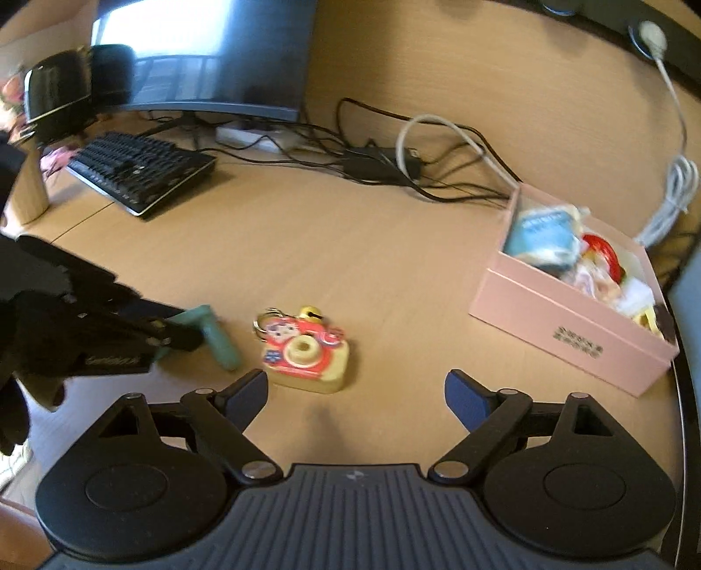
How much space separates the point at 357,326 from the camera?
25.7 cm

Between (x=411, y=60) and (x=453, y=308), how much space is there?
1.173ft

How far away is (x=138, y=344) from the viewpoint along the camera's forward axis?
0.461 feet

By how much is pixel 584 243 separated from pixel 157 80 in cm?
70.7

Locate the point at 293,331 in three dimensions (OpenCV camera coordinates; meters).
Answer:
(-0.047, 0.022, 0.217)

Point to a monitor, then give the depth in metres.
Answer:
[210, 57], 0.358 metres

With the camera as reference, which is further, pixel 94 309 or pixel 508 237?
pixel 508 237

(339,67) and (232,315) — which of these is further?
(339,67)

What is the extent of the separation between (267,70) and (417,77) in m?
0.207

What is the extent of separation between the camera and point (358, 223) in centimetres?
36.6

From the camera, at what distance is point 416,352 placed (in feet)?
0.807

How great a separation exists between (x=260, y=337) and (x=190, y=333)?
0.177ft

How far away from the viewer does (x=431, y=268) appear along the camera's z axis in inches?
12.65

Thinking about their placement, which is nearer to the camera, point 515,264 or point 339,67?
point 515,264

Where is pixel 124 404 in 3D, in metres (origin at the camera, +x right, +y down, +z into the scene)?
(-0.067, 0.030, 0.071)

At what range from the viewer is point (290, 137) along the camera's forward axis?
1.646ft

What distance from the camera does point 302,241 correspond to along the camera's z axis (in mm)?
328

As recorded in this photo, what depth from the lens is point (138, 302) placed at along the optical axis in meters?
0.184
